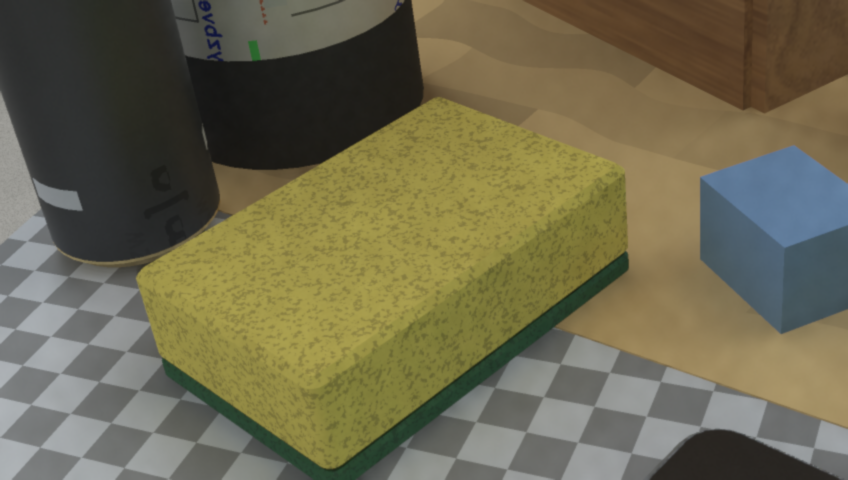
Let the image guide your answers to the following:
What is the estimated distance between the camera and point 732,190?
1.099 feet

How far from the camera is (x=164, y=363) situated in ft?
1.116

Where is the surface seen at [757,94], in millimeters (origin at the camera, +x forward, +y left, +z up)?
(416, -107, 47)

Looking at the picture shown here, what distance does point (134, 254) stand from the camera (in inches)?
15.06

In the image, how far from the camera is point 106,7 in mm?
343

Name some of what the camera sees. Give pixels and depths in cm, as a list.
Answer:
- block (778, 236): 31.6 cm

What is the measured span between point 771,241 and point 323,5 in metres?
0.158

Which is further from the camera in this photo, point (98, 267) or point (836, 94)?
point (836, 94)

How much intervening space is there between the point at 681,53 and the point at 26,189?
5.432 ft

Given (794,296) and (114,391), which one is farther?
(114,391)

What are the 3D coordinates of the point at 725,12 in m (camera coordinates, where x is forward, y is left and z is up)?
(0.408, -0.095, 0.072)

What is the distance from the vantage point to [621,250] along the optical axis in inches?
13.76

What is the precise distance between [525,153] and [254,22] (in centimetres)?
10.1

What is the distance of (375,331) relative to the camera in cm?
29.3

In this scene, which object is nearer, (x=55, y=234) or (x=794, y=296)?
(x=794, y=296)

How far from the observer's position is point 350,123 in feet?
1.385

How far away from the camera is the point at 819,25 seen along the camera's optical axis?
41.2 cm

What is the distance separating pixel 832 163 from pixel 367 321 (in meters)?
0.168
